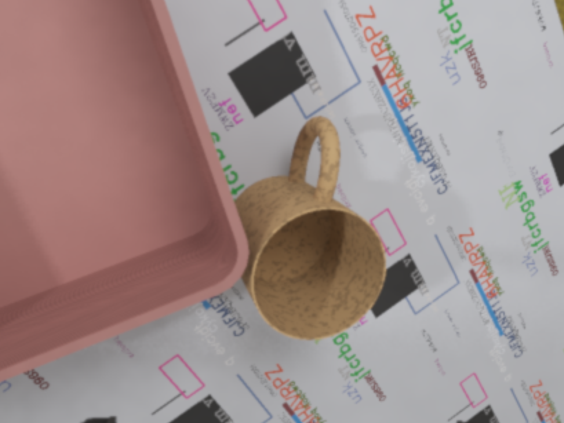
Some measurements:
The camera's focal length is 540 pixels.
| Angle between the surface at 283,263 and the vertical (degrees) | 90 |
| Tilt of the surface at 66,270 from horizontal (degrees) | 0 |
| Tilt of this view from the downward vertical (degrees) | 23 |
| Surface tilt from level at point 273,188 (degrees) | 89 |
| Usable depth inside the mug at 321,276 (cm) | 7.5 |
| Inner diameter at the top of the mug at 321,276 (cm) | 7.1 |
